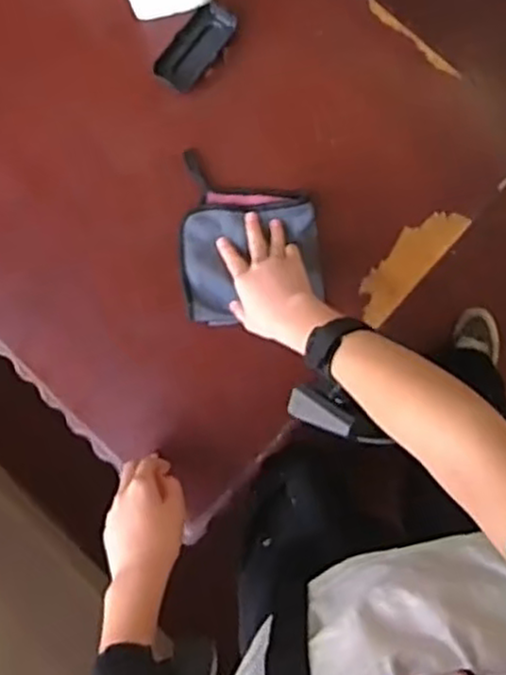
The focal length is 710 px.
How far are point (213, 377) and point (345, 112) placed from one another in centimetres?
33.9

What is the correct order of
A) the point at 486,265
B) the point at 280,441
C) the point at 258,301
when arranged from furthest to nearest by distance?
1. the point at 486,265
2. the point at 280,441
3. the point at 258,301

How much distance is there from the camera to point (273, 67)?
2.593 feet

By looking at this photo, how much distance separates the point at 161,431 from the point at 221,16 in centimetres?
47.4

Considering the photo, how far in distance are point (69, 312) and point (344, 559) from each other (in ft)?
1.242

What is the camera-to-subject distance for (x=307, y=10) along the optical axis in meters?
0.778

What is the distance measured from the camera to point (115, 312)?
2.602 feet

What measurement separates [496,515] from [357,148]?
19.95 inches

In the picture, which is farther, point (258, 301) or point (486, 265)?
point (486, 265)

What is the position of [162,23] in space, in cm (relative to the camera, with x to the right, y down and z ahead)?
(-10.6, -36.7, 78.8)

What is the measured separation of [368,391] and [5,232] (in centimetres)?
47.2

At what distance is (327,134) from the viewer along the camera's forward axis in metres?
0.804

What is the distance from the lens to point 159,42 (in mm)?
786

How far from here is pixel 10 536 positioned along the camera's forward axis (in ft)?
4.233

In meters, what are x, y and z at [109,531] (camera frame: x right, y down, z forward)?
(-0.125, 0.166, 0.696)

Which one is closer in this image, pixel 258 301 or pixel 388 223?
pixel 258 301

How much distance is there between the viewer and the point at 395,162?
2.677 feet

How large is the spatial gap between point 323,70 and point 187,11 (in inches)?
6.75

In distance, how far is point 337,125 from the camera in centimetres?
80.2

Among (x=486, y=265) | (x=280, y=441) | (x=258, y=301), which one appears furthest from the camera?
(x=486, y=265)

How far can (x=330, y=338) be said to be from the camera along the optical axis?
1.915ft

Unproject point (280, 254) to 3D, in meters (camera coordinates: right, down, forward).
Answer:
(0.030, -0.088, 0.730)
